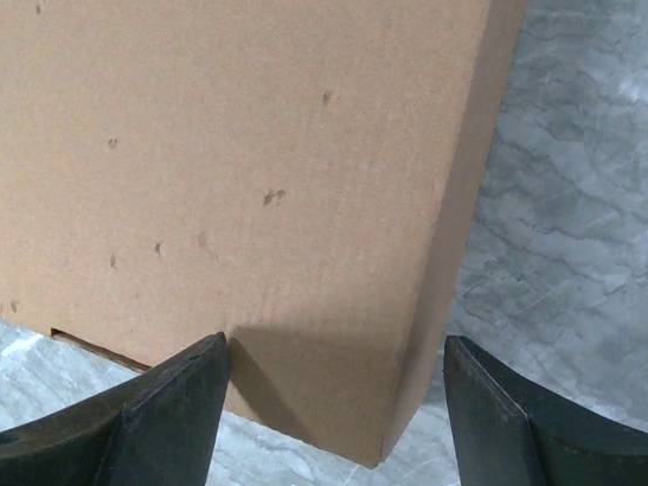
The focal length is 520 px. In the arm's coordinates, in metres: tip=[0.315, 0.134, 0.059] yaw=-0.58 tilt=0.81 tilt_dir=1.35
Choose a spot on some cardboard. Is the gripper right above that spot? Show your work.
Cardboard: at (198, 162)
Spot straight below the gripper: (336, 346)
Gap right in the picture ≈ -0.038 m
Gap up in the picture ≈ 0.053 m
Picture right, in the arm's axes = (cos(yaw), sin(yaw)) = (cos(-0.58), sin(-0.58)) = (0.836, -0.548)
Picture up, in the arm's axes = (-sin(yaw), cos(yaw)) = (0.548, 0.836)
Move = gap right × picture right + gap up × picture up = -0.038 × (0.836, -0.548) + 0.053 × (0.548, 0.836) = (-0.003, 0.065) m
Target = tip + move = (0.315, 0.134) + (-0.003, 0.065) = (0.312, 0.199) m
Length of the move = √((-0.003)² + 0.065²) = 0.065 m
Lined up (within 0.02 m)? 0.065 ≥ 0.02, so no
